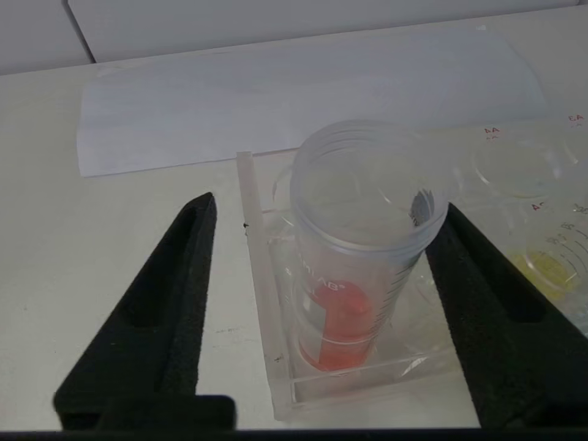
Roughly how far is the spot at 56,299 from the spot at 75,418 in the actual scene? In cm, please.
Answer: 15.7 cm.
Roughly how far is the spot at 278,285 from the spot at 459,27 in the actual scene? In cm, please.
Answer: 25.8 cm.
Roughly how far is the spot at 78,402 from the spot at 163,19 in the actual scene? In cm, please.
Answer: 28.5 cm.
Which is the far one, the spot at 464,172 or the spot at 75,418?
Answer: The spot at 464,172.
Tell me the distance between the camera and the spot at 459,27. In cm, please.
Answer: 31.1 cm.
Depth ordering question: the spot at 78,402 in front of the spot at 56,299 relative to the camera? Yes or no?
Answer: Yes.
please estimate depth for the spot at 278,285
In cm, please.
Answer: 19.4 cm.
Depth estimate for the spot at 163,19, please. In cm, please.
Answer: 28.0 cm.
